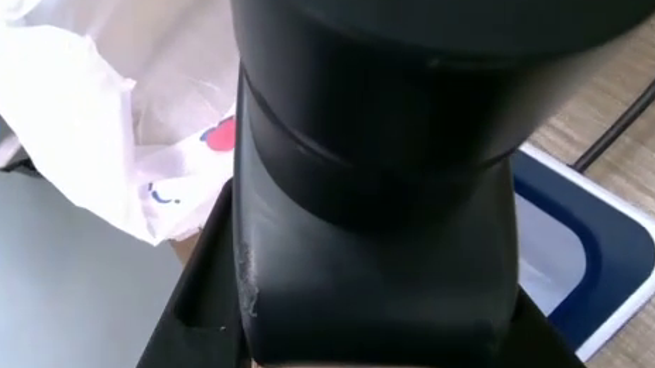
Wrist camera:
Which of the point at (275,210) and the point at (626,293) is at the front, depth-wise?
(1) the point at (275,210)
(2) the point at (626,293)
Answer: 1
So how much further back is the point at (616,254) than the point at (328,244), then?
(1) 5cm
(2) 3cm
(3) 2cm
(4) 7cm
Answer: 4
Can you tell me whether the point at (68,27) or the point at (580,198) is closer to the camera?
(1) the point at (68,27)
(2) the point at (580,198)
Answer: 2
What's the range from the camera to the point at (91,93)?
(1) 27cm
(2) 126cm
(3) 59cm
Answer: 1
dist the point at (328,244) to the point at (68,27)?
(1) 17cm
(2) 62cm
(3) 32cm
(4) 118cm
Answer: 3
